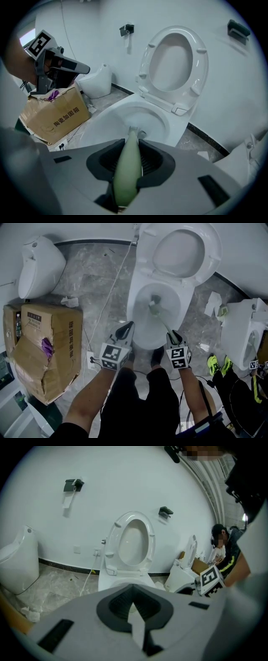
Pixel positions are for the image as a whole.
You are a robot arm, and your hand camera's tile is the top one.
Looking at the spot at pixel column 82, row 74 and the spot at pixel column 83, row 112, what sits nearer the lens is the spot at pixel column 83, row 112.
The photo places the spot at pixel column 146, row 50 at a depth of 29.3 centimeters.
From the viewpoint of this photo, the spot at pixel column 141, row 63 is 33.9 centimeters away.
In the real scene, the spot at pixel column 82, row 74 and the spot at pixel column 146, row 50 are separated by 170.1 centimeters, point to point.
